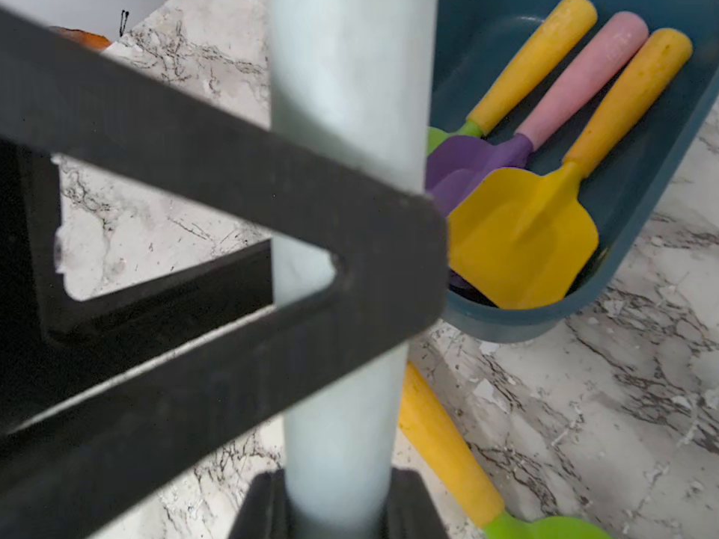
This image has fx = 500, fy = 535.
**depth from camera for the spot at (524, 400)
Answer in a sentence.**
Relative to the camera, the spot at (524, 400) sits at a depth of 26.7 cm.

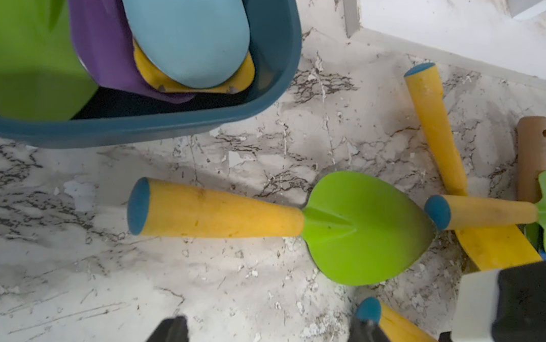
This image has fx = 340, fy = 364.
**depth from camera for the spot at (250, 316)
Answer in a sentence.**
Relative to the camera, the spot at (250, 316) sits at a depth of 20.6 cm.

